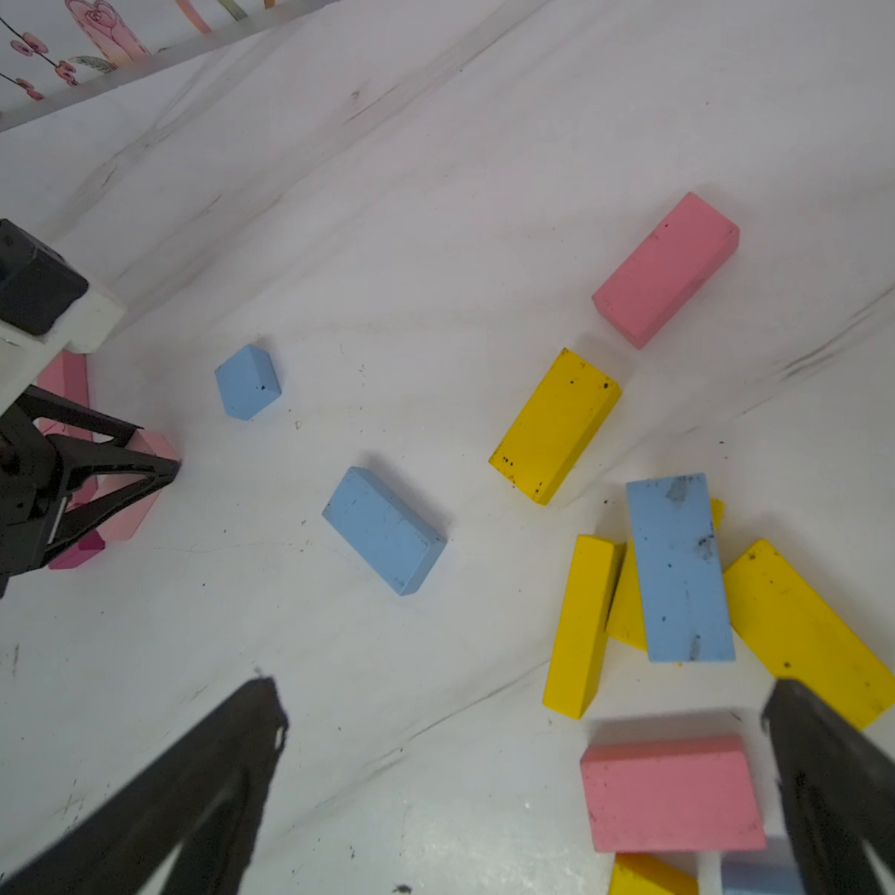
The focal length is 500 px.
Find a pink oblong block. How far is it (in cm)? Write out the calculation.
Pixel: (670, 790)
Endpoints: (588, 806), (754, 791)
Apparent span = sqrt((754 - 588)^2 + (806 - 791)^2) = 167 px
Real span ≈ 5.9 cm
Distance from the camera = focal length * real span / apparent span = 500 * 5.9 / 167 = 17.7 cm
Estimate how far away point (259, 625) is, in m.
0.273
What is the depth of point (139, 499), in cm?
29.1
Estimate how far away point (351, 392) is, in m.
0.281
